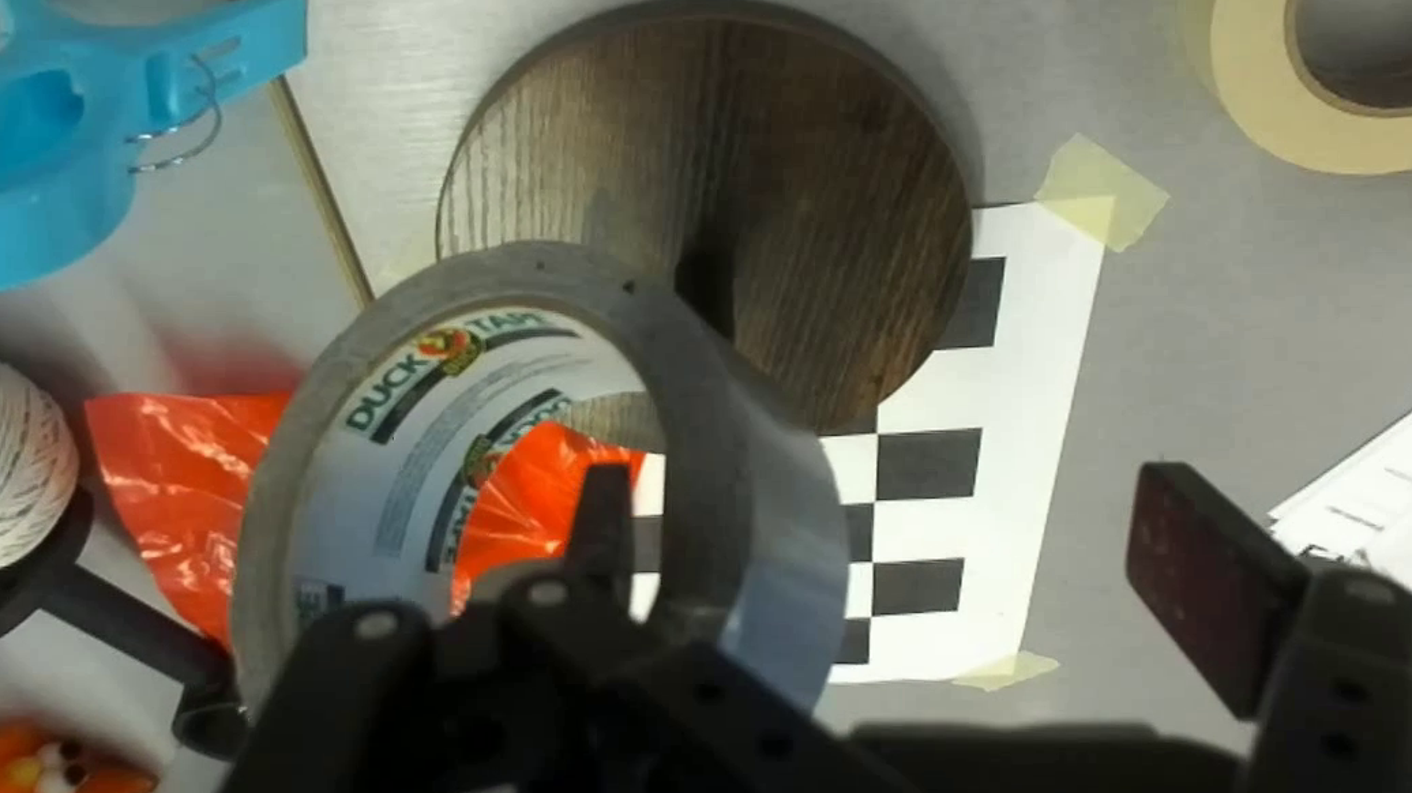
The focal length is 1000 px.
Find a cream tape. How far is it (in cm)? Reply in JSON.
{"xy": [1093, 192], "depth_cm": 31.7}
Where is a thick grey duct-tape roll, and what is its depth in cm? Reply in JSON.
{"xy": [524, 329], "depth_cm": 18.0}
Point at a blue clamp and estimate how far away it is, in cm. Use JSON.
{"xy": [38, 124], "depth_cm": 21.9}
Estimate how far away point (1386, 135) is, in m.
0.273
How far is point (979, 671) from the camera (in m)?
0.503
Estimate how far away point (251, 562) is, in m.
0.179
